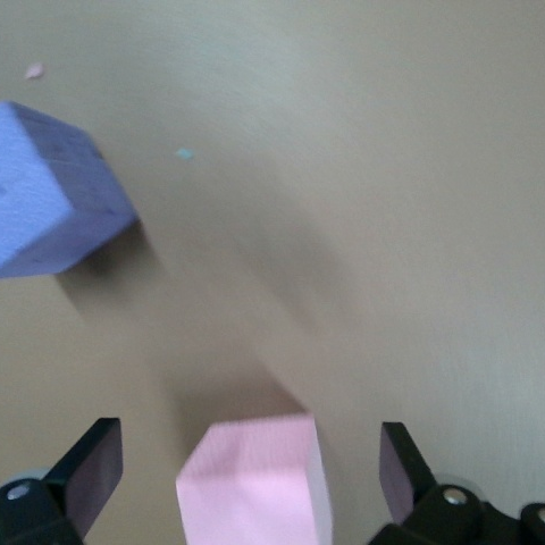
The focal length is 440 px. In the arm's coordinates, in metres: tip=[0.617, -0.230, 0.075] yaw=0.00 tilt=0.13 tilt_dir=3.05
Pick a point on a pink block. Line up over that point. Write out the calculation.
Pink block: pixel (251, 483)
Where the gripper would land: (278, 379)
Gap right in the picture ≈ -0.004 m
Gap up in the picture ≈ -0.025 m
Picture right, in the arm's axes = (cos(yaw), sin(yaw)) = (cos(0.00), sin(0.00)) = (1.000, 0.000)
Picture up, in the arm's axes = (-sin(yaw), cos(yaw)) = (0.000, 1.000)
Move = gap right × picture right + gap up × picture up = -0.004 × (1.000, 0.000) + (-0.025) × (0.000, 1.000) = (-0.004, -0.025) m
New position = tip + move = (0.617, -0.230) + (-0.004, -0.025) = (0.613, -0.255) m
Distance to move = √((-0.004)² + (-0.025)²) = 0.025 m
Lined up before moving (within 0.02 m)? 0.025 ≥ 0.02, so no
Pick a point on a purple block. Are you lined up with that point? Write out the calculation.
Purple block: pixel (24, 193)
Where the gripper would land: (278, 379)
Gap right in the picture ≈ -0.093 m
Gap up in the picture ≈ 0.097 m
Picture right, in the arm's axes = (cos(yaw), sin(yaw)) = (cos(0.00), sin(0.00)) = (1.000, 0.000)
Picture up, in the arm's axes = (-sin(yaw), cos(yaw)) = (0.000, 1.000)
Move = gap right × picture right + gap up × picture up = -0.093 × (1.000, 0.000) + 0.097 × (0.000, 1.000) = (-0.093, 0.097) m
New position = tip + move = (0.617, -0.230) + (-0.093, 0.097) = (0.524, -0.133) m
Distance to move = √((-0.093)² + 0.097²) = 0.134 m
Lined up (within 0.02 m)? 0.134 ≥ 0.02, so no
